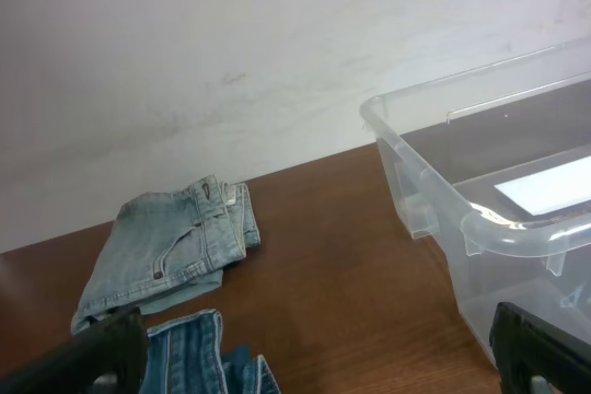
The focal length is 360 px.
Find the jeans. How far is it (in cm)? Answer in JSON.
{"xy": [185, 231], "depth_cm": 47.2}
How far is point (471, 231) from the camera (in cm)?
16.4
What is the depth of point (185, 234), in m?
0.465
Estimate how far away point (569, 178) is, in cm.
39.6
